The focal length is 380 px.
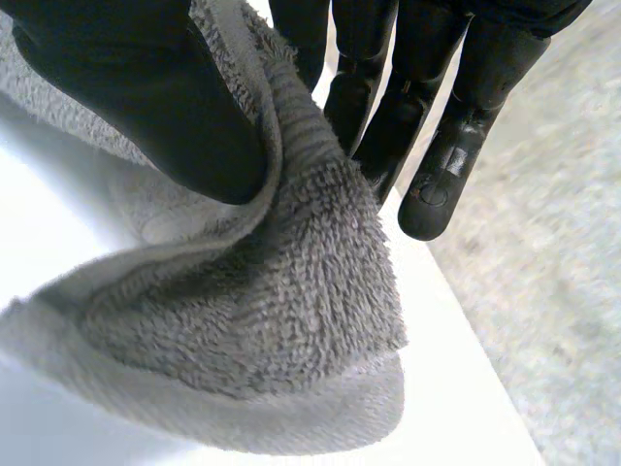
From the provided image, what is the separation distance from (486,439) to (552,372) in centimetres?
17.5

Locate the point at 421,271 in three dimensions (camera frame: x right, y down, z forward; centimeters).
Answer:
(19.1, 6.9, 63.7)

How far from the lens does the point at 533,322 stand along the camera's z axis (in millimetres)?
607

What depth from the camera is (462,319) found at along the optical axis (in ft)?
2.15

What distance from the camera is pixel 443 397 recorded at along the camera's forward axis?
49.1 cm

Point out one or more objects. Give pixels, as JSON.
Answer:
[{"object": "grey terry towel", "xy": [263, 321]}]

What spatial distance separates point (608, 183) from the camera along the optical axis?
1.755ft

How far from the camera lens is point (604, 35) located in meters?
0.52

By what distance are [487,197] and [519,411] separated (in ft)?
1.18

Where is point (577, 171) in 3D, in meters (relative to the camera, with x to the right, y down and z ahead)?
(0.397, -0.086, 0.555)

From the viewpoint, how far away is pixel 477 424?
51.9 cm

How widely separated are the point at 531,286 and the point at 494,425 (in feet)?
0.72

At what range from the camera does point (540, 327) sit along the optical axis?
0.60 meters

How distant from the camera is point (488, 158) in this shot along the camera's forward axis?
624 millimetres

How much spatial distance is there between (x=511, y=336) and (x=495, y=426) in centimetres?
14.8
